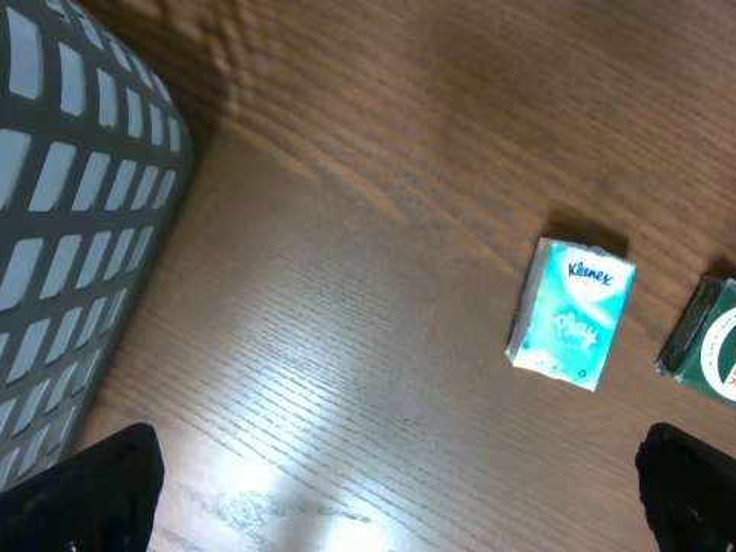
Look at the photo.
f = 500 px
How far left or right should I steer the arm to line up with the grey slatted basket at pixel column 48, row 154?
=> 108 millimetres to the left
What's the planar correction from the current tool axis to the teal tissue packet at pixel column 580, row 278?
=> 102 millimetres to the right and 49 millimetres down
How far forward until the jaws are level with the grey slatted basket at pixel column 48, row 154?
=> 84 millimetres
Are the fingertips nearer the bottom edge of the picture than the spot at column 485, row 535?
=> no
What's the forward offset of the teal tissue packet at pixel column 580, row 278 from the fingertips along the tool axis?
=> 175 millimetres
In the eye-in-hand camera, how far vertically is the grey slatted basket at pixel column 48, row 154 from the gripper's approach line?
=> 39 millimetres up
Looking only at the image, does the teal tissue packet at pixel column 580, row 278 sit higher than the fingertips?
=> yes
